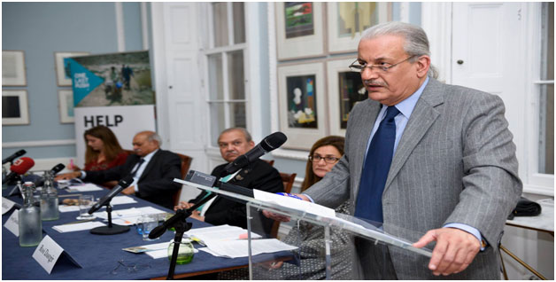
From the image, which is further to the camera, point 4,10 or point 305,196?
point 4,10

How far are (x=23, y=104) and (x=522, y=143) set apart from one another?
20.0 ft

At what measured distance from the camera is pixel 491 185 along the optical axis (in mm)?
1354

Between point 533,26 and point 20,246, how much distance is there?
2965 mm

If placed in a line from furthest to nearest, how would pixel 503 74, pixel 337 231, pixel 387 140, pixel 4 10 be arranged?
pixel 4 10, pixel 503 74, pixel 387 140, pixel 337 231

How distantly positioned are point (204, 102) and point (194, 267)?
4.56 metres

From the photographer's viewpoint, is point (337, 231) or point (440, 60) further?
point (440, 60)

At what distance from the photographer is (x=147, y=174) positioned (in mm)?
4734

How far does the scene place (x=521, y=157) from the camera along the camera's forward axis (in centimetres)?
339

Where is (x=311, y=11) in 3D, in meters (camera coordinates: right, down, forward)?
(0.27, -1.06, 4.69)

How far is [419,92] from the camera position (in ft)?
5.36

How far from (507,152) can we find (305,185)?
1774 millimetres

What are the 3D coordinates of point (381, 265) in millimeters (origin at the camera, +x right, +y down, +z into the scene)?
(223, 269, 1237)

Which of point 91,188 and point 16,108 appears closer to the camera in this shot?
point 91,188

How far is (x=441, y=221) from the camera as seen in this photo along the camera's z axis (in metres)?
1.55

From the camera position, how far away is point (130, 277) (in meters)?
2.04

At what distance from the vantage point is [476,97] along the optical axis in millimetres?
1530

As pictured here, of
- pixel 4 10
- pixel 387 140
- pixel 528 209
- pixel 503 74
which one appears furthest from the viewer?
pixel 4 10

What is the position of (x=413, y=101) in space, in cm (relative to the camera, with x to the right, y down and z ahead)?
(39, -11, 163)

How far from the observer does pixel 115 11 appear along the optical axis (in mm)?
7633

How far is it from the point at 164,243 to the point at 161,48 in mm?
4695

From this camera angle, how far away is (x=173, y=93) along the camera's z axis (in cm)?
674

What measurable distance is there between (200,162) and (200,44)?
136 centimetres
